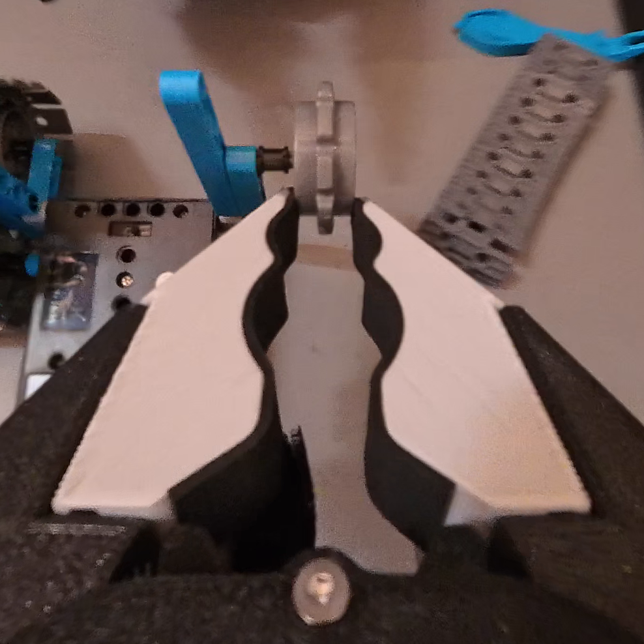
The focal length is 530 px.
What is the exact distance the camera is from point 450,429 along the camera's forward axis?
0.246 ft

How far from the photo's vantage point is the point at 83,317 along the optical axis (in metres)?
0.169

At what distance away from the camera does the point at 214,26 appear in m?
0.250

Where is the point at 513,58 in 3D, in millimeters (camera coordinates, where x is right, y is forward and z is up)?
(101, 256, 138)

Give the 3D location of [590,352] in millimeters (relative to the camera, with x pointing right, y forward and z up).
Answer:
(107, 211, -10)

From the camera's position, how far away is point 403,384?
81 mm

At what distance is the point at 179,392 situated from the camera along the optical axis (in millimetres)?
80

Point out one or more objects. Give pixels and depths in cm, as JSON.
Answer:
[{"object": "blue beam", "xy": [207, 143], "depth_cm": 12.6}, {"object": "grey gear", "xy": [324, 160], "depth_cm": 11.9}]

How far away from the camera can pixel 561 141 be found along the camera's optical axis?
8.79 inches

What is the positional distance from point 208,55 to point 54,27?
0.077 m

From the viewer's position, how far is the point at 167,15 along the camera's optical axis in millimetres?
250

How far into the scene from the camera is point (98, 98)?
0.231 m
